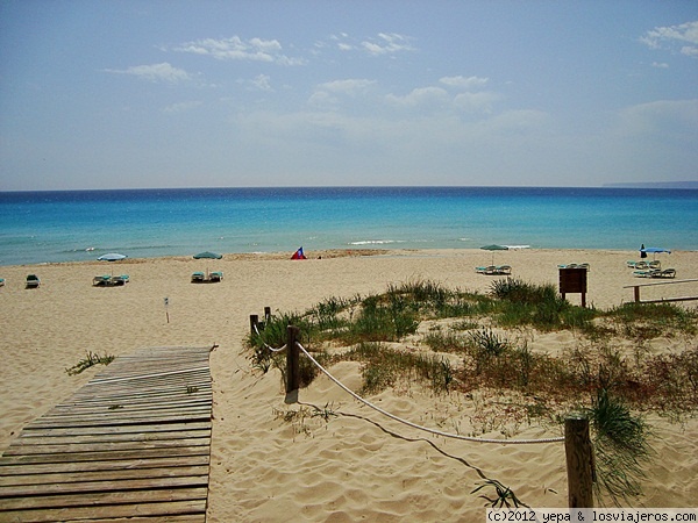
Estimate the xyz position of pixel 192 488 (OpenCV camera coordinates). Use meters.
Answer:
(-1.47, 2.13, 4.81)

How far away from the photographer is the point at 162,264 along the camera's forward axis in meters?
30.7

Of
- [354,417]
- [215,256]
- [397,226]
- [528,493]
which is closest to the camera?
[528,493]

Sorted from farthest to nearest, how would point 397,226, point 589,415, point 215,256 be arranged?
1. point 397,226
2. point 215,256
3. point 589,415

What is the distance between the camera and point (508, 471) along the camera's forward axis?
455cm

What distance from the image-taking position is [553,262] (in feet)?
96.1

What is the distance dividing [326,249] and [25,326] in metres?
27.3

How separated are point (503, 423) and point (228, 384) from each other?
463 centimetres

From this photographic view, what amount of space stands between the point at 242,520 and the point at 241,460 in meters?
1.05

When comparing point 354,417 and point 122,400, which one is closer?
point 354,417

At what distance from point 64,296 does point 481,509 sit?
20272 millimetres

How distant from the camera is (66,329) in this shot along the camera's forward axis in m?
14.1

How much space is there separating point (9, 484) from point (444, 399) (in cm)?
455

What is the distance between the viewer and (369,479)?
4797 mm

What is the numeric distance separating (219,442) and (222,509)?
142cm

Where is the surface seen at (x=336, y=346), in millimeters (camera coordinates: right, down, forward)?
(-200, 1402, 8414)

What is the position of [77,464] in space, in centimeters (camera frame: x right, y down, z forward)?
(-278, 207, 525)

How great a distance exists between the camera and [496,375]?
6.54 meters

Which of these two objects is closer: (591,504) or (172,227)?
(591,504)

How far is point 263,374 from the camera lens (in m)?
8.05

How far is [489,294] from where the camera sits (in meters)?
14.0

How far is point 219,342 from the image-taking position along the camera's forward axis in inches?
462

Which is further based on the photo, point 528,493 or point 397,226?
point 397,226
